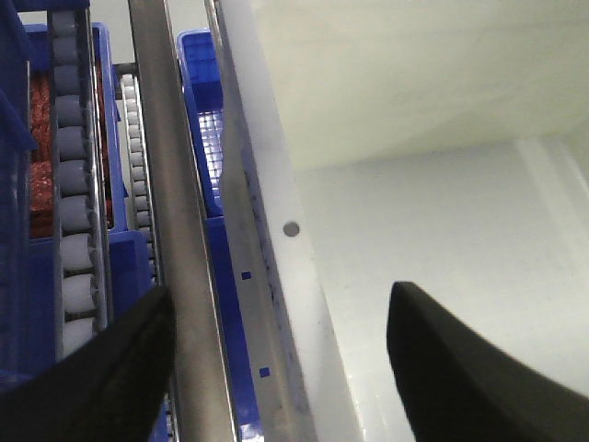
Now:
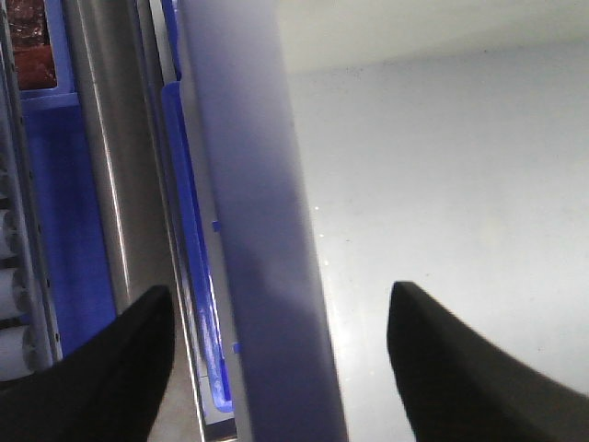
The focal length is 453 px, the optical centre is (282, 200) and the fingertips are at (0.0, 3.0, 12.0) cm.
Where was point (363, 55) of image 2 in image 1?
[342, 154]
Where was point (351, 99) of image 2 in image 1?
[338, 187]
